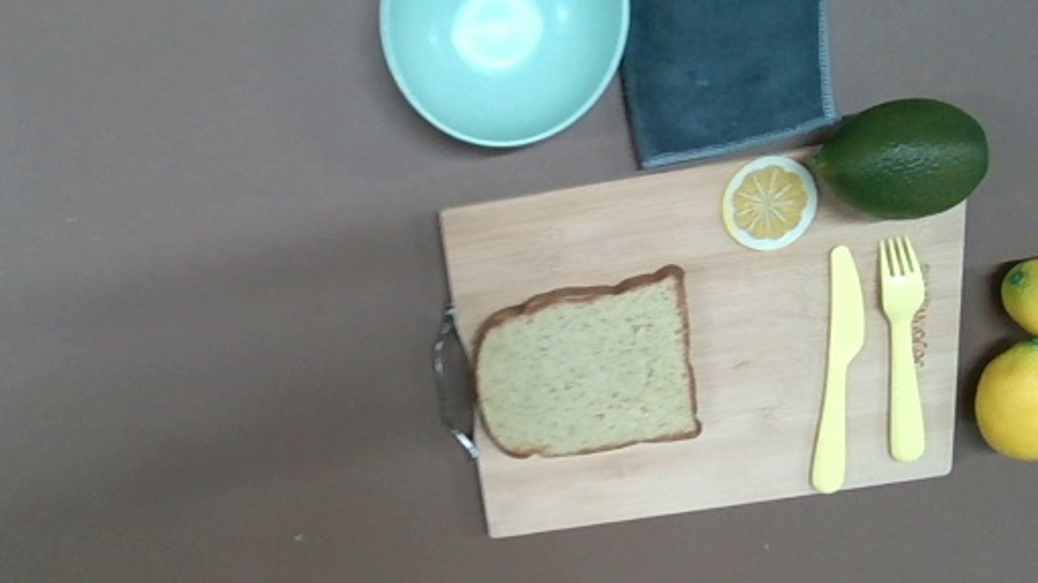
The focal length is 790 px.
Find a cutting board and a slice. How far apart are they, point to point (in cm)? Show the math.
Cutting board: at (756, 305), depth ≈ 51.1 cm
Slice: at (579, 366), depth ≈ 51.4 cm
Offset in the image plane ≈ 12.2 cm
Depth offset = 51.4 - 51.1 = 0.3 cm
Distance = √(offset in the image plane² + depth offset²) = √(12.2² + 0.3²) = 12.2 cm
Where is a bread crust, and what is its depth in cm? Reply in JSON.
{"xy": [567, 295], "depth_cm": 50.4}
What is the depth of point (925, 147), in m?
0.42
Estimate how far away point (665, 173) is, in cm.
48.7
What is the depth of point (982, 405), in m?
0.52
